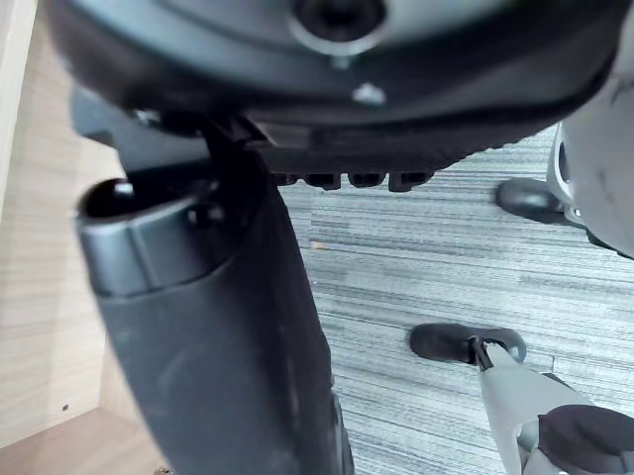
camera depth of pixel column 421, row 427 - 58 centimeters
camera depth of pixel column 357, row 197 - 63 centimeters
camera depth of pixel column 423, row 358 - 58 centimeters
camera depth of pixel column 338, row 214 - 64 centimeters
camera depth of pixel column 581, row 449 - 20 centimeters
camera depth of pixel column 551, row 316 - 51 centimeters
